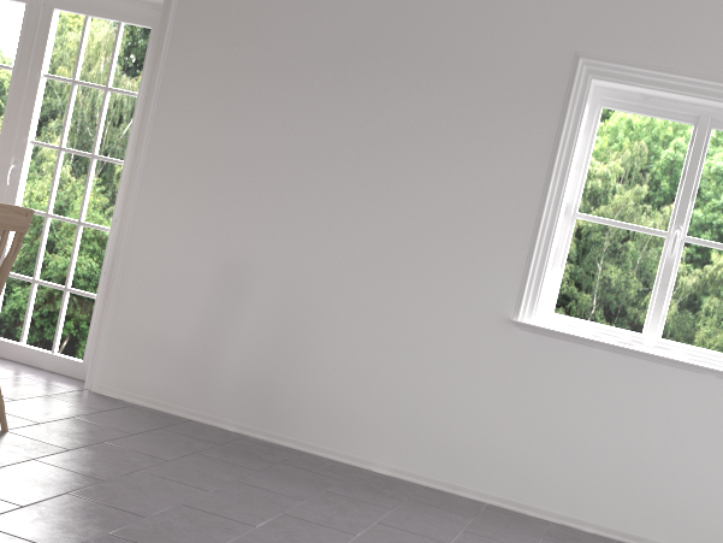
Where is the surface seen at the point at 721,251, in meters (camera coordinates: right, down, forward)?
(1.65, -0.09, 4.82)

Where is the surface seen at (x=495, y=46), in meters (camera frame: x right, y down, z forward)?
(0.62, -1.03, 4.94)

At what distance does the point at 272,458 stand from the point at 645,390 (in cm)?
172

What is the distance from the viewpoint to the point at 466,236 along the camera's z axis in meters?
4.95

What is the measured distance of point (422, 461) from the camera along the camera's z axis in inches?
196

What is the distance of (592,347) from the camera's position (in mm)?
4773

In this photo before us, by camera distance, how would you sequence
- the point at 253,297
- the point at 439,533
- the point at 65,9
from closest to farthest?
1. the point at 439,533
2. the point at 253,297
3. the point at 65,9

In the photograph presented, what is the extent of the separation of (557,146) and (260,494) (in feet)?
6.69

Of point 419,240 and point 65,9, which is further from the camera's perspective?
point 65,9

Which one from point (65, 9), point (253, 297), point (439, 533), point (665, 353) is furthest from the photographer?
point (65, 9)

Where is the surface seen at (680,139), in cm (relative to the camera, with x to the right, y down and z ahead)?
(147, -61, 489)

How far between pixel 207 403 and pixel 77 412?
65cm

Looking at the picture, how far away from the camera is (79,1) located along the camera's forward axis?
5.78 m

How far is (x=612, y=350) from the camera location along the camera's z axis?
186 inches

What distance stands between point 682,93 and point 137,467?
2834 mm

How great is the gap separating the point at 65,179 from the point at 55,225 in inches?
9.8

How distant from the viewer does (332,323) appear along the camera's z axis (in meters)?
5.13

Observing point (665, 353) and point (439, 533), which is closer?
point (439, 533)

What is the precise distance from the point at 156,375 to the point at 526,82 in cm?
230

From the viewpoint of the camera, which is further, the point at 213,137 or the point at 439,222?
the point at 213,137

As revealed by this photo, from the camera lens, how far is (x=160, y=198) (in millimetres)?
5401

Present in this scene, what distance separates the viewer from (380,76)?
5093 millimetres

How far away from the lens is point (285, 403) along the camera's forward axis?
17.0ft
